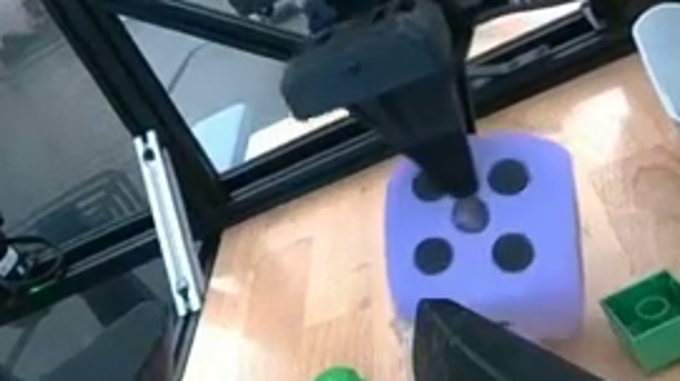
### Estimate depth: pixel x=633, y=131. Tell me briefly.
It's 529 millimeters away.

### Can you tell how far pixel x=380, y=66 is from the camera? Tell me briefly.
I'd estimate 276 millimeters.

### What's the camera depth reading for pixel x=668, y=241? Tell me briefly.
About 430 millimeters from the camera.

